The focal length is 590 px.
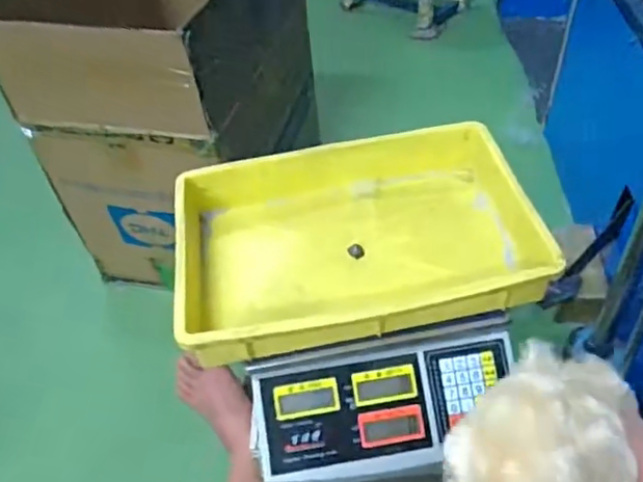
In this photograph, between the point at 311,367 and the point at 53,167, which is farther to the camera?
the point at 53,167

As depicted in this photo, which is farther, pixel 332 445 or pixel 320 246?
pixel 320 246

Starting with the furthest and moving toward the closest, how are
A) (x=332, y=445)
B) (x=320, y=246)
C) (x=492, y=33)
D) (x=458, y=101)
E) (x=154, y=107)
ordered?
(x=492, y=33) → (x=458, y=101) → (x=154, y=107) → (x=320, y=246) → (x=332, y=445)

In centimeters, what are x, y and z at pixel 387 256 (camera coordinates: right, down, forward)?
(7.1, 1.6, 63.4)

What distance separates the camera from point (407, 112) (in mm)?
1712

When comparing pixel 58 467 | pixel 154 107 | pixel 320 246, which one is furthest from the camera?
pixel 58 467

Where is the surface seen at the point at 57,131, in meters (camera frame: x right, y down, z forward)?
(-0.452, -0.188, 1.048)

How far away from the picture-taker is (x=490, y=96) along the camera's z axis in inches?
66.61

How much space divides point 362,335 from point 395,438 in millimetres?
112

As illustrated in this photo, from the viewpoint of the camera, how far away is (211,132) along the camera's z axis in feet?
3.107

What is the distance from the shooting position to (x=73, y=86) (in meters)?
0.962

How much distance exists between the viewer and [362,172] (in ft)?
2.365

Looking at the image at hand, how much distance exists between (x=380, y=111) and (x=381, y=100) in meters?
0.035

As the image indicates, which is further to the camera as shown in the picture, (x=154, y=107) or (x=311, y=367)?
(x=154, y=107)

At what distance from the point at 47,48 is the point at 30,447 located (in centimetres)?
100.2

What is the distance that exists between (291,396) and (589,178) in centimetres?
96.0

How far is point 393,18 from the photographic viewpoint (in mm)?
1998

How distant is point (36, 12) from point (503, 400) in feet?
2.951

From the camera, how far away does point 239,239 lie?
0.667 meters

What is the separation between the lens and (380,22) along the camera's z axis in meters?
2.028

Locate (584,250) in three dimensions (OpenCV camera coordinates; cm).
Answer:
(49.0, 1.8, 108.4)

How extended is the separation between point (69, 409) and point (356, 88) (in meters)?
1.169

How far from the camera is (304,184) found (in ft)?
2.350
